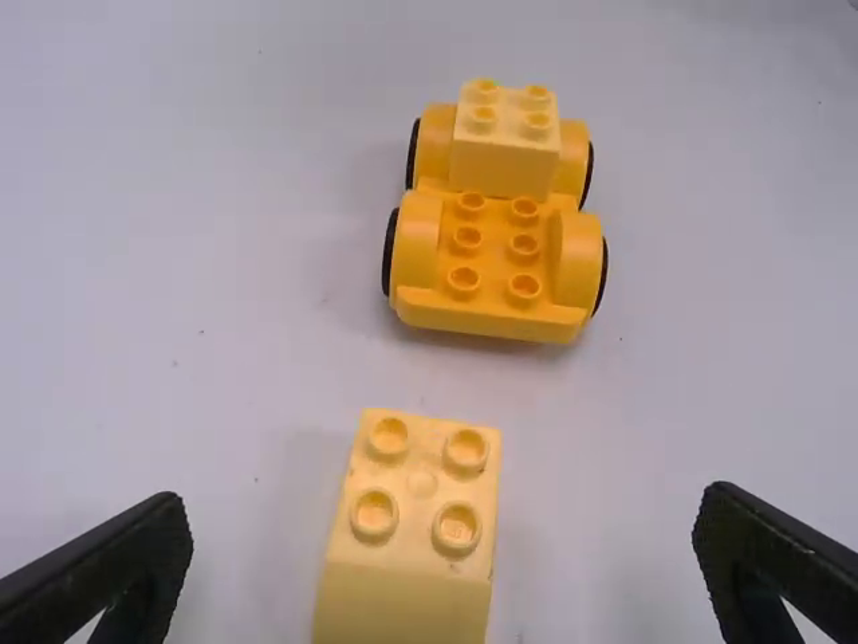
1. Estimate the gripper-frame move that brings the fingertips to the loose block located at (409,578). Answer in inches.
Left 0.2 in, down 0.4 in, back 0.2 in
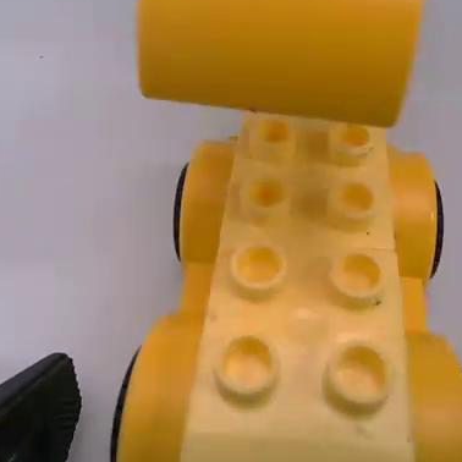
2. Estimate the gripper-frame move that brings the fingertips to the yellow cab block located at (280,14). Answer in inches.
Left 0.0 in, up 2.7 in, back 0.3 in
